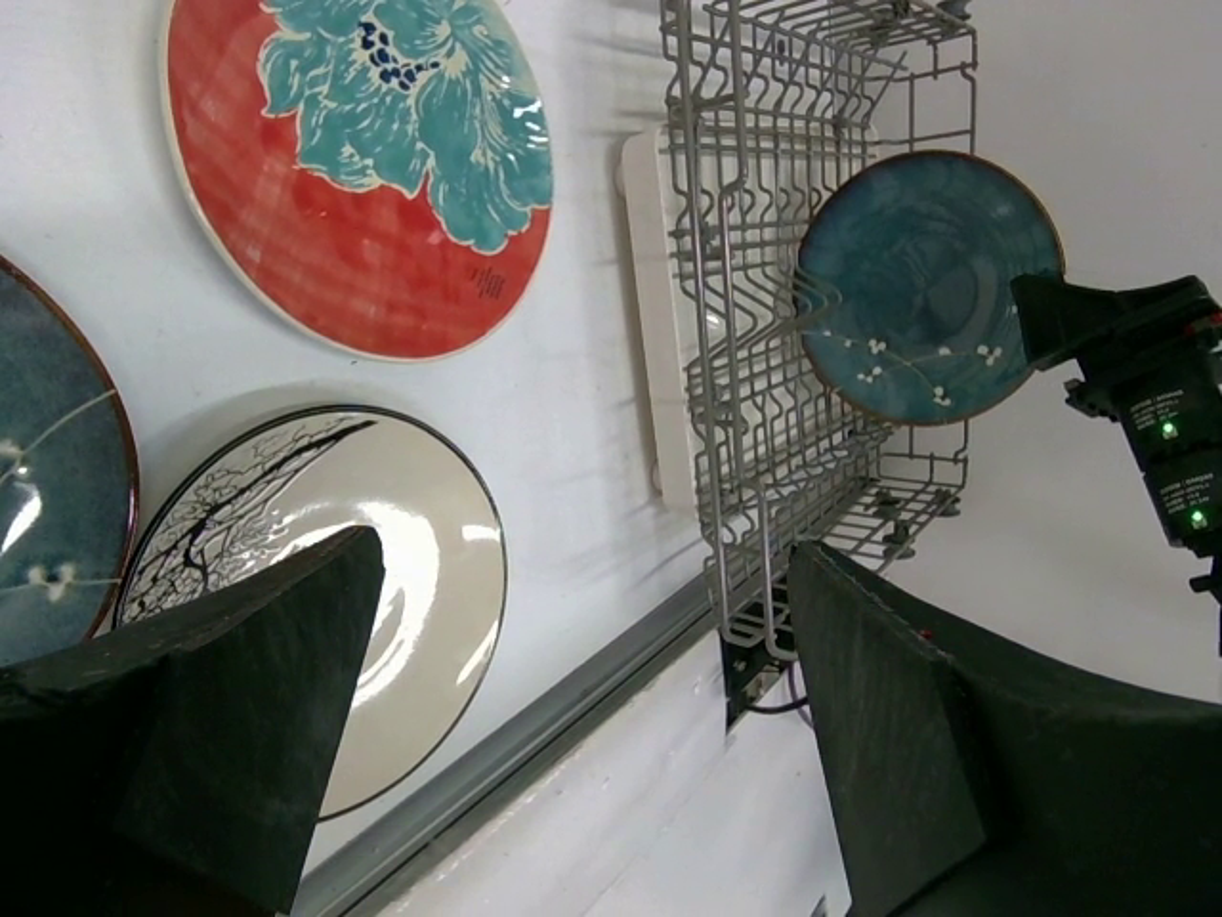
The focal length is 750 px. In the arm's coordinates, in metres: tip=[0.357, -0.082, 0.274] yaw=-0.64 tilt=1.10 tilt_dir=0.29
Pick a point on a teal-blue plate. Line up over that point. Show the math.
Teal-blue plate: pixel (65, 434)
Going straight down, the gripper lands at: (137, 466)
Offset right in the picture ≈ -0.029 m
Offset up in the picture ≈ 0.015 m
Picture right, in the arm's axes = (cos(yaw), sin(yaw)) = (cos(-0.64), sin(-0.64)) = (0.802, -0.597)
Picture up, in the arm's axes = (-sin(yaw), cos(yaw)) = (0.597, 0.802)
Move = offset right × picture right + offset up × picture up = -0.029 × (0.802, -0.597) + 0.015 × (0.597, 0.802) = (-0.014, 0.029) m
Goal = tip + move = (0.357, -0.082) + (-0.014, 0.029) = (0.343, -0.053) m
Length of the move = √((-0.014)² + 0.029²) = 0.032 m
Lined up before moving (within 0.02 m)? 0.032 ≥ 0.02, so no
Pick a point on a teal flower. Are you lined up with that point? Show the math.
Teal flower: pixel (405, 90)
Going straight down, the gripper lands at: (137, 466)
Offset right in the picture ≈ 0.128 m
Offset up in the picture ≈ 0.189 m
Picture right, in the arm's axes = (cos(yaw), sin(yaw)) = (cos(-0.64), sin(-0.64)) = (0.802, -0.597)
Picture up, in the arm's axes = (-sin(yaw), cos(yaw)) = (0.597, 0.802)
Move = offset right × picture right + offset up × picture up = 0.128 × (0.802, -0.597) + 0.189 × (0.597, 0.802) = (0.215, 0.075) m
Goal = tip + move = (0.357, -0.082) + (0.215, 0.075) = (0.572, -0.007) m
Length of the move = √(0.215² + 0.075²) = 0.228 m
Lined up (within 0.02 m)? 0.228 ≥ 0.02, so no
